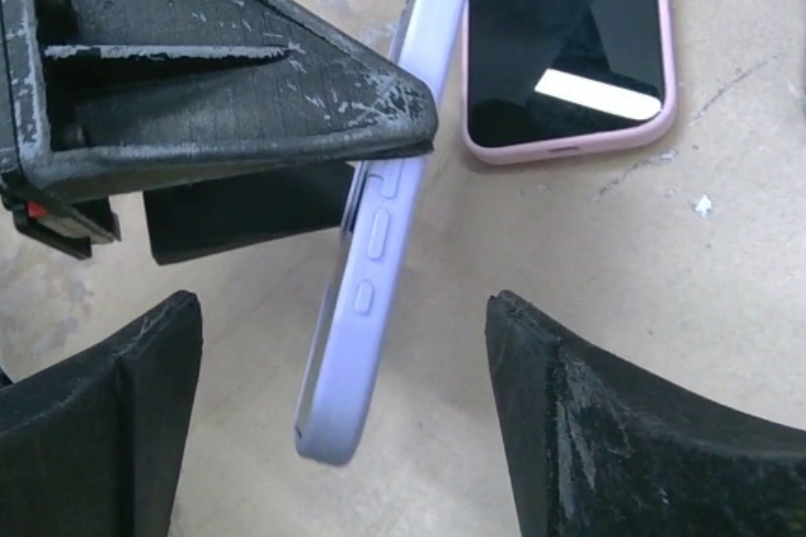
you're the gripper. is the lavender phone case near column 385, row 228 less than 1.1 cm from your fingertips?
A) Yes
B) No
B) No
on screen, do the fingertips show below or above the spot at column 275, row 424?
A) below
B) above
B) above
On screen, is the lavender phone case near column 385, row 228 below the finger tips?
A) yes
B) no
B) no
